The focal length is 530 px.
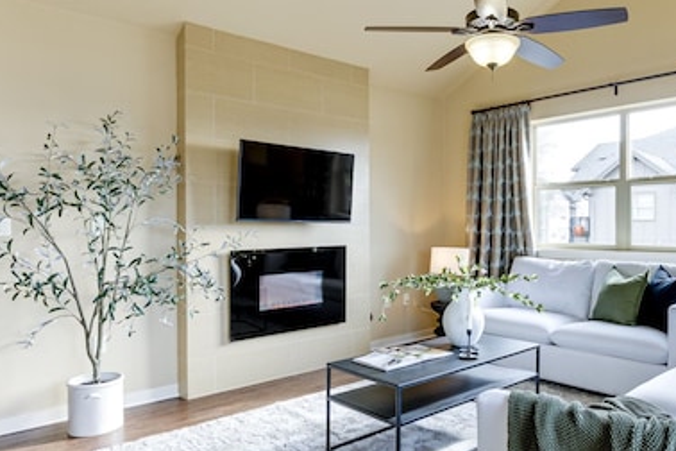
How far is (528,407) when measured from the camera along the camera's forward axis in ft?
4.73

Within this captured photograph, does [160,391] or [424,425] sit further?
[160,391]

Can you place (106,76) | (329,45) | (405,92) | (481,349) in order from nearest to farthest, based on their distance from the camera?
(481,349), (106,76), (329,45), (405,92)

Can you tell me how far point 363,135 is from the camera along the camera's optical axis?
507 cm

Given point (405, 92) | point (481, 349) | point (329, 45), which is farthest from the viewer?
point (405, 92)

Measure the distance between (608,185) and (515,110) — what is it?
1.16 metres

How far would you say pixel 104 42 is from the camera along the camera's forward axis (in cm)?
394

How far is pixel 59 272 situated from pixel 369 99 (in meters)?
3.03

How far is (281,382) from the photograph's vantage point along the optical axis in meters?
4.37

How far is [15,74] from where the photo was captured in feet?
11.9

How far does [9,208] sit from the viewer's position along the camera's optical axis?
3.56 m

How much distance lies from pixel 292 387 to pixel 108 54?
269 cm

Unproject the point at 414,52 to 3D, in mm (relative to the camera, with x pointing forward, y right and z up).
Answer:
(5086, 740, 1623)

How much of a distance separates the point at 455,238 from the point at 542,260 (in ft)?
4.32

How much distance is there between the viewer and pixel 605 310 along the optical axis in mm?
3794

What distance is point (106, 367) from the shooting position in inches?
153

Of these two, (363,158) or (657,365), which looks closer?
(657,365)

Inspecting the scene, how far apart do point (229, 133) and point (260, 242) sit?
2.85ft

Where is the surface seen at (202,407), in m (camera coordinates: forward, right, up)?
(3.83, -0.91, -1.27)

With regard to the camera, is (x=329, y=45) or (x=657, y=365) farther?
(x=329, y=45)

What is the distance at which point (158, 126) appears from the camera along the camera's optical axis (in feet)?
13.5

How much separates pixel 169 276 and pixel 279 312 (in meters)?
0.90

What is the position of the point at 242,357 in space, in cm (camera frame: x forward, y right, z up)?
(428, -72, -103)
